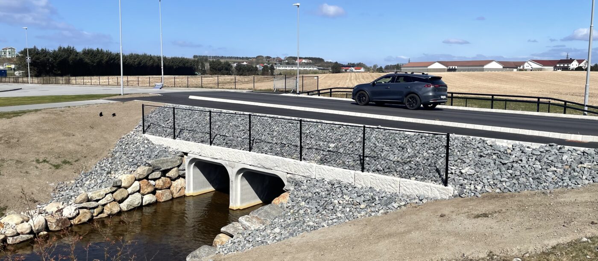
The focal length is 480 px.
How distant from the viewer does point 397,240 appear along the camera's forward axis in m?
9.13

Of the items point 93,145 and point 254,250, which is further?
point 93,145

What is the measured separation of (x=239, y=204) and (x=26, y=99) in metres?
22.7

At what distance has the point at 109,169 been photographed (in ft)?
61.0

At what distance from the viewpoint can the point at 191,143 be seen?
1892 centimetres

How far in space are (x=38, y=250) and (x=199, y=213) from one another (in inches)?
209

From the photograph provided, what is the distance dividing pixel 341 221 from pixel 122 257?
19.2ft

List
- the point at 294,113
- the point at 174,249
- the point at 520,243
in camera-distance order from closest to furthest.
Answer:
the point at 520,243 → the point at 174,249 → the point at 294,113

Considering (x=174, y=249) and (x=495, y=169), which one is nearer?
(x=495, y=169)

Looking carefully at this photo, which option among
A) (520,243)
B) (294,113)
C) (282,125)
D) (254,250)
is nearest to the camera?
(520,243)

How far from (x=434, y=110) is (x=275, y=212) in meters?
13.4

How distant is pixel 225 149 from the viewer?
17.2m

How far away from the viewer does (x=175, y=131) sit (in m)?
20.8

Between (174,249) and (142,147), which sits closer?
(174,249)

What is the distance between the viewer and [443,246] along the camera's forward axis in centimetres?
836

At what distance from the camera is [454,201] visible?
10711 mm

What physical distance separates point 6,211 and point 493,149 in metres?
14.7

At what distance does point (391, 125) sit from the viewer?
17.8 m

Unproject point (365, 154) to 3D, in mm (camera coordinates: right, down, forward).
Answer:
(1918, 680, 13656)

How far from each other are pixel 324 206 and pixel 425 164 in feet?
9.22

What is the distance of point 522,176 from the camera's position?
35.3 feet

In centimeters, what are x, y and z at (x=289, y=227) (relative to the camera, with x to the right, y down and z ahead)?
(-23, 242, 1185)

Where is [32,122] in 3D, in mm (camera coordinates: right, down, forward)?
(-11908, -372, 21281)
